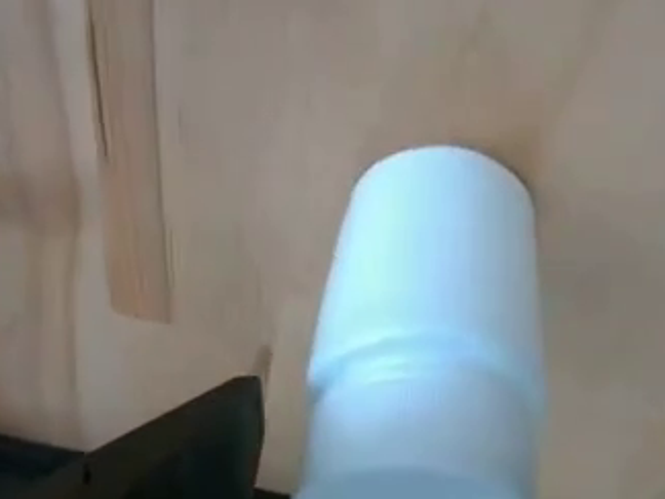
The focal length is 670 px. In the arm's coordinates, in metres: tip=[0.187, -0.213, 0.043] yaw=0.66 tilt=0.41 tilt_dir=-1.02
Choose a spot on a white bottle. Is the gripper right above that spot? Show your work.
White bottle: at (423, 370)
Spot straight below the gripper: (478, 416)
Error right in the image ~ -0.009 m
Error up in the image ~ 0.018 m
Image right, in the arm's axes = (cos(yaw), sin(yaw)) = (cos(0.66), sin(0.66)) = (0.790, 0.613)
Image up, in the arm's axes = (-sin(yaw), cos(yaw)) = (-0.613, 0.790)
Move = error right * image right + error up * image up = -0.009 * (0.790, 0.613) + 0.018 * (-0.613, 0.790) = (-0.018, 0.009) m
New position = tip + move = (0.187, -0.213) + (-0.018, 0.009) = (0.169, -0.204) m
Length of the move = sqrt((-0.018)**2 + 0.009**2) = 0.02012 m
Lined up (within 0.02 m)? 0.02012 >= 0.02, so no
